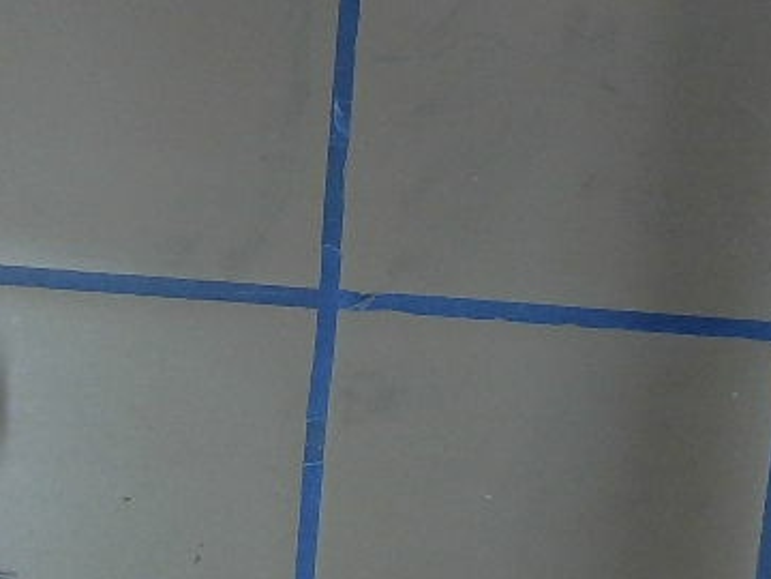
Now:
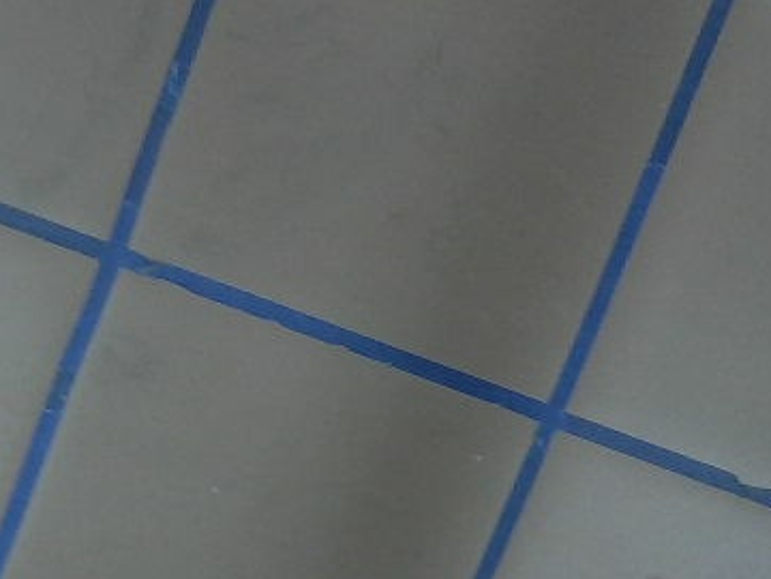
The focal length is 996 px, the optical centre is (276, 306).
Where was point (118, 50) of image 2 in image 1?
[281, 106]
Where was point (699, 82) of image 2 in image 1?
out of view
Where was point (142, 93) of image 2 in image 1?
[314, 139]
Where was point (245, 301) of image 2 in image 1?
[465, 307]
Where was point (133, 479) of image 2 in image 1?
[406, 506]
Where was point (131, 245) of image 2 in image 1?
[342, 285]
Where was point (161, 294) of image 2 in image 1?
[384, 323]
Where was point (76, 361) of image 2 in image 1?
[321, 409]
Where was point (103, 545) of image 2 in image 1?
[395, 578]
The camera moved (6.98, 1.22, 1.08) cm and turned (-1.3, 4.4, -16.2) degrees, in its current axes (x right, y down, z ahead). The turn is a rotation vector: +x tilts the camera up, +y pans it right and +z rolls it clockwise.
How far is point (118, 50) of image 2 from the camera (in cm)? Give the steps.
In image 1: (281, 106)
Lens distortion: small
Corrected for the turn = (281, 106) rotated by (1.3, -4.4, 16.2) degrees = (264, 81)
Shift in x = 264 − 118 = 146 px
Pixels from centre = 264 − 276 = -12 px
Depth = (focal length × move right − pixels from centre × move ahead) / shift = (996 × 6.98 − (-12) × 1.08) / 146 = (6952.08 − (-12.96)) / 146 = 6965.04 / 146 = 47.7 cm
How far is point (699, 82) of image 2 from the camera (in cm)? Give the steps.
In image 1: out of view, so can't triangulate
Depth ≈ 49.6 cm
